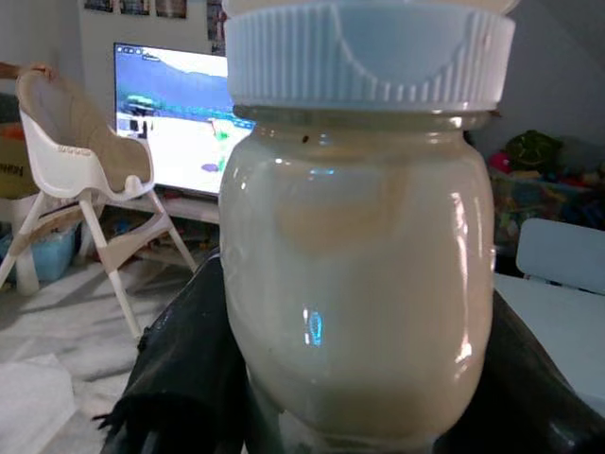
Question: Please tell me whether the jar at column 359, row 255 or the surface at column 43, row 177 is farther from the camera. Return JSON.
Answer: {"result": "surface at column 43, row 177"}

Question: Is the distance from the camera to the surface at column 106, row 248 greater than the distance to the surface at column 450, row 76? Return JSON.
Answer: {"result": true}

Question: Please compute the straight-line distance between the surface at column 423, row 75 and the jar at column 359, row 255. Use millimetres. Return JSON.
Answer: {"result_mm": 32}

